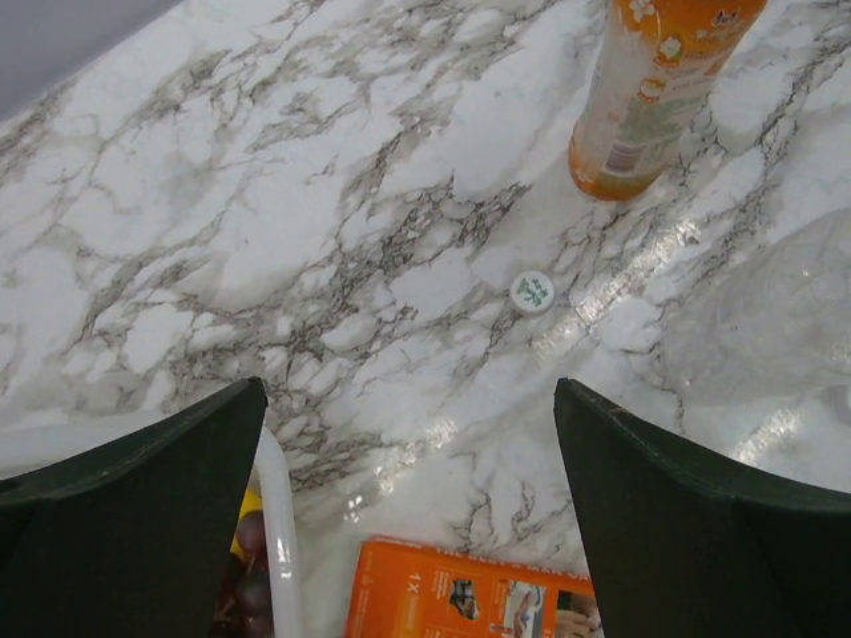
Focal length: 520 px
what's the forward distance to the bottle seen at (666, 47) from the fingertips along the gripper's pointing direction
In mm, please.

156 millimetres

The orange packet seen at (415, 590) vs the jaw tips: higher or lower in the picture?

lower

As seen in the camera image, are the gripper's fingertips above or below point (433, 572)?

above

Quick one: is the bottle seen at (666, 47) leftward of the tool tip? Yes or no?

no

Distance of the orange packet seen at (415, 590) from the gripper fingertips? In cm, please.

20.1 centimetres

